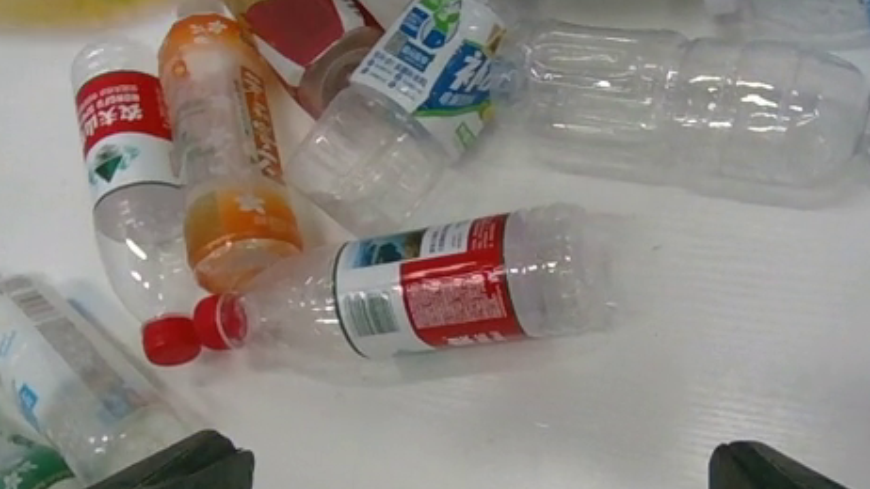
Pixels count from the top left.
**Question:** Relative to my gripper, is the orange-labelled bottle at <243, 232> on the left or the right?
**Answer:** left

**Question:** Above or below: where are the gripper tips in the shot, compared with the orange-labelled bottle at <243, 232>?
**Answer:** below

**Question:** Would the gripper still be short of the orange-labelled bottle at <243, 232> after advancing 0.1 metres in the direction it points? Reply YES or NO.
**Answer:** YES

